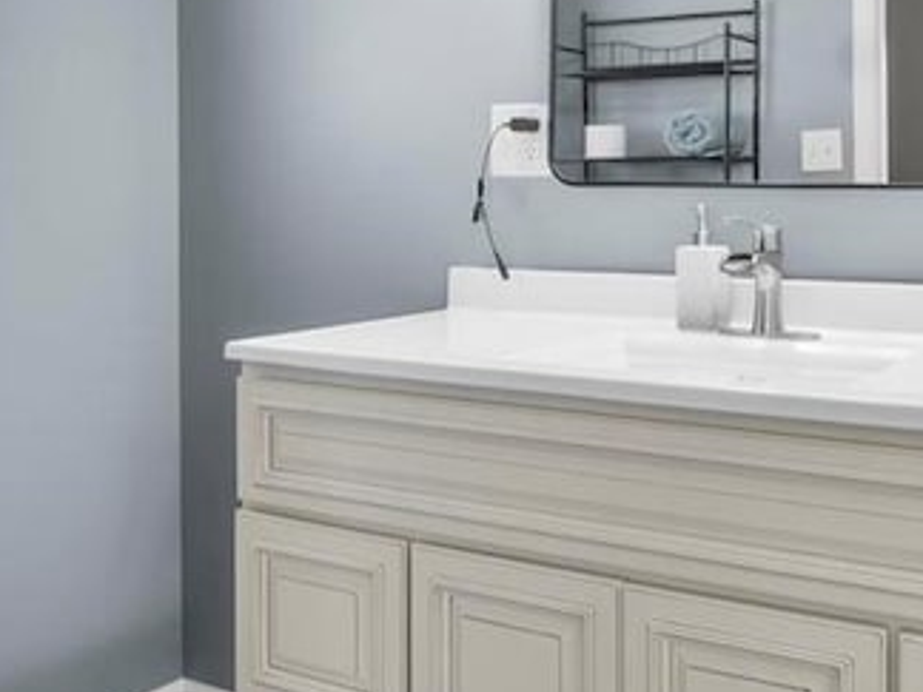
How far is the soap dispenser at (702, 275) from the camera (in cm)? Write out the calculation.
Edges: (702, 203), (701, 332)
Actual span: about 19.4 cm
Span in pixels = sqrt((702 - 701)^2 + (332 - 203)^2) = 129 px
Focal length: about 1260 px
Distance from the camera = focal length * actual span / span in pixels = 1260 * 19.4 / 129 = 189.5 cm
